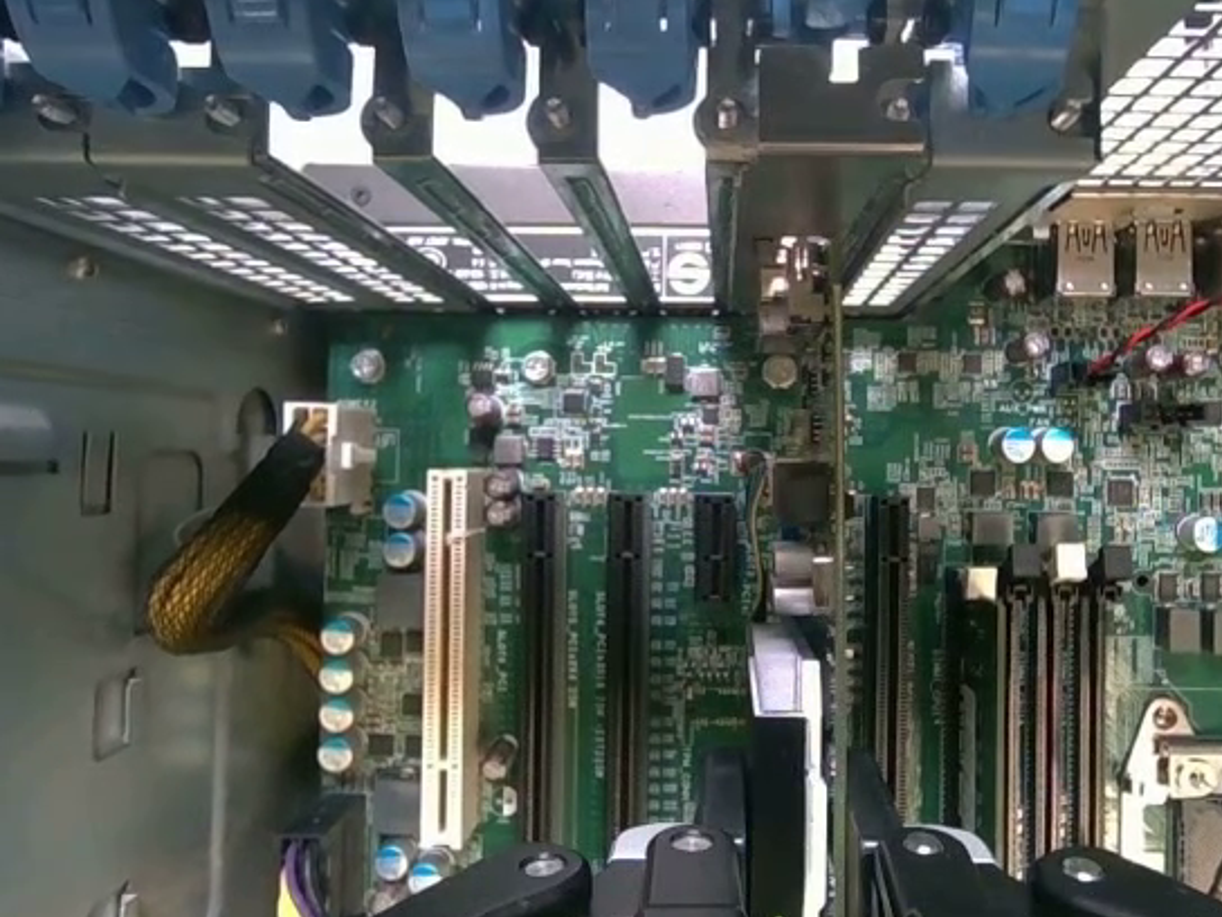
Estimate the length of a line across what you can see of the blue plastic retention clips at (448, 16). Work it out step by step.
Actual size ≈ 1.2 cm
Edges: (402, 26), (512, 4)
Size in pixels = sqrt((512 - 402)^2 + (26 - 4)^2) = 112 px
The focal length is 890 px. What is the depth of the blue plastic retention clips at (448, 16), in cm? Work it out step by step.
Depth = focal length * actual size / size in pixels = 890 * 1.2 / 112 = 9.5 cm
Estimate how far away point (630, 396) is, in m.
0.215
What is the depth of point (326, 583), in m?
0.214
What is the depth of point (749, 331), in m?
0.215
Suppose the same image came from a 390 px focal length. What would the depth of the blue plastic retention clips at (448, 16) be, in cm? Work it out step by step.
Depth = focal length * actual size / size in pixels = 390 * 1.2 / 112 = 4.2 cm
